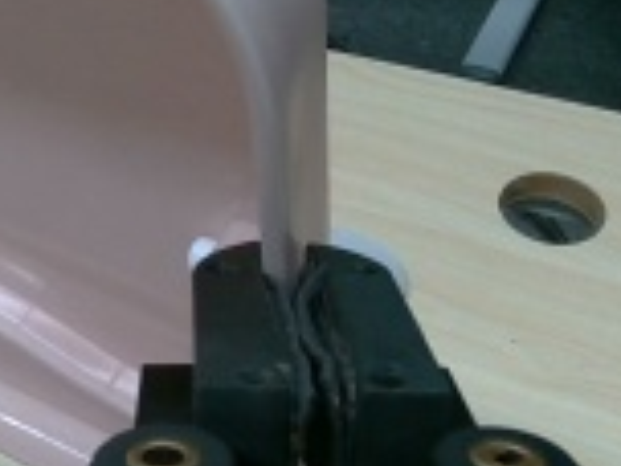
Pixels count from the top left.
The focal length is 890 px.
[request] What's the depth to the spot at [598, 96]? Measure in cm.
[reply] 151.4
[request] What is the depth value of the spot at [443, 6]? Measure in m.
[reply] 1.695
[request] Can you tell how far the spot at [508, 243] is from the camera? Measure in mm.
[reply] 432
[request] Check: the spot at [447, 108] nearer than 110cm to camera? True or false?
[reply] True
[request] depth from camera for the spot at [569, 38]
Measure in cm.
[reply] 162.3
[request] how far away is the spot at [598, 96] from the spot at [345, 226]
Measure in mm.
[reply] 1186
